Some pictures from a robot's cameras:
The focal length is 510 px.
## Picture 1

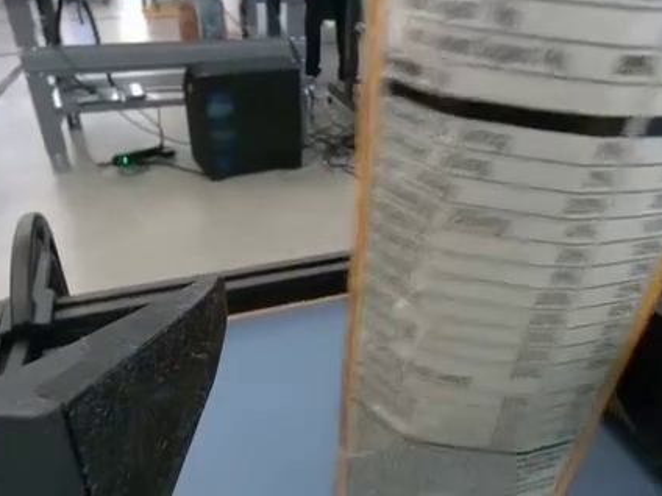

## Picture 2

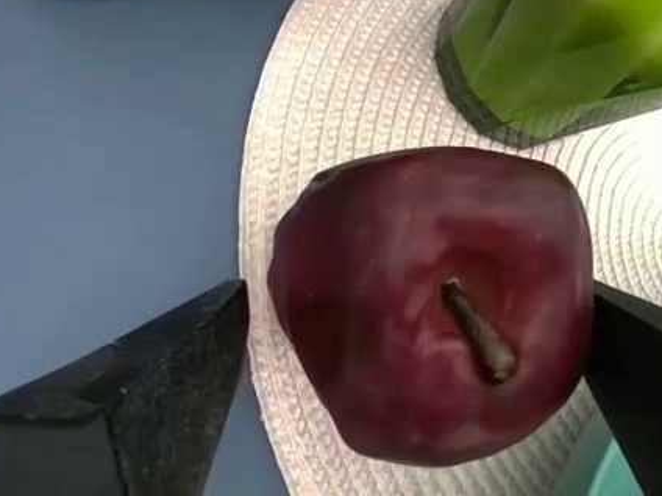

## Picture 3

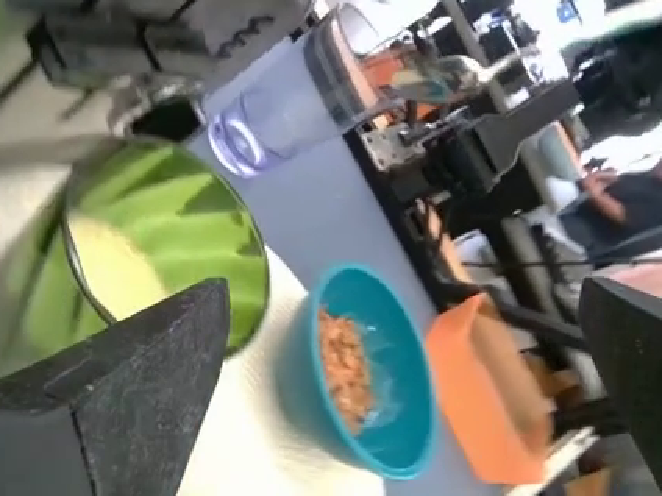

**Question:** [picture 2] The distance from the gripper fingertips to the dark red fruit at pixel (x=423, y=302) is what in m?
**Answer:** Roughly 0.028 meters.

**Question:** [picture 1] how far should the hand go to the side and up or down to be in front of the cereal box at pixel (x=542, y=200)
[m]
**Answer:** 0.011 meters right; 0.038 meters up.

